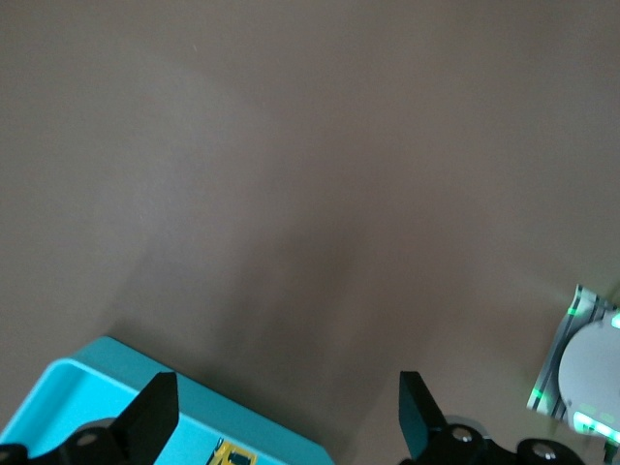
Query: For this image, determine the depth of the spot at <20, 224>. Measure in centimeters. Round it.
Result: 38 centimeters
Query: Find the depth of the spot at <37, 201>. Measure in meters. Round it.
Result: 0.38 meters
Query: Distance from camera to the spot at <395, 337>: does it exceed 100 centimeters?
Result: no
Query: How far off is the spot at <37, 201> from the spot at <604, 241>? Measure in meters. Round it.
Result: 0.75 meters
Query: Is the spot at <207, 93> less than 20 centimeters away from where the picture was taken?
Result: no
